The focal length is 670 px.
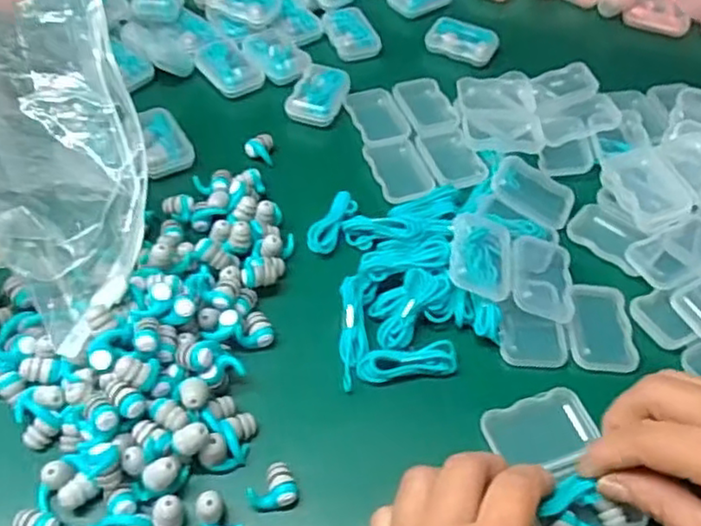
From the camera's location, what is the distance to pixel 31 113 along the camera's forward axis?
1.175 ft

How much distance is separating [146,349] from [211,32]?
301 mm

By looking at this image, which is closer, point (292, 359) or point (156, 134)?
point (292, 359)

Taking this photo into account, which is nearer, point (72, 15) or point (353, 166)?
point (72, 15)

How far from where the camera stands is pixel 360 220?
0.415 metres

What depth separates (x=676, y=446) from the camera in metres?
0.281

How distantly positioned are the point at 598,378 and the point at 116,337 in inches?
10.18

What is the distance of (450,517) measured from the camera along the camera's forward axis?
273mm

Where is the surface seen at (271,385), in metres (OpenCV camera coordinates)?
(-0.043, 0.066, 0.363)

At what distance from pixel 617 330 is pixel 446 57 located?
288 mm

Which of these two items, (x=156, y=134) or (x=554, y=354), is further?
(x=156, y=134)

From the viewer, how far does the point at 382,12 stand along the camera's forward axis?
0.590 metres

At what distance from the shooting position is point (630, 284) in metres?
0.411

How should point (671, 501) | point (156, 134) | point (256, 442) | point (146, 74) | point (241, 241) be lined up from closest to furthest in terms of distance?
point (671, 501) → point (256, 442) → point (241, 241) → point (156, 134) → point (146, 74)

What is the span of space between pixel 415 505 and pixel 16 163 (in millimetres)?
249

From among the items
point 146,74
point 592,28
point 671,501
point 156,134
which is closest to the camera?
point 671,501

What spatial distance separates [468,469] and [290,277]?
0.161 metres

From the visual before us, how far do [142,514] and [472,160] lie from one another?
0.305 metres

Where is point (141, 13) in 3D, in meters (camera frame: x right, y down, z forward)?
(-0.163, -0.195, 0.526)

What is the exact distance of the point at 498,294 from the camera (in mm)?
375

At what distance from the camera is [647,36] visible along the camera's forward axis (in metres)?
0.599

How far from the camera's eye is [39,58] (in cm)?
37.2

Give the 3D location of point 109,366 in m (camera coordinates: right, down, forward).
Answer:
(-0.116, 0.050, 0.324)
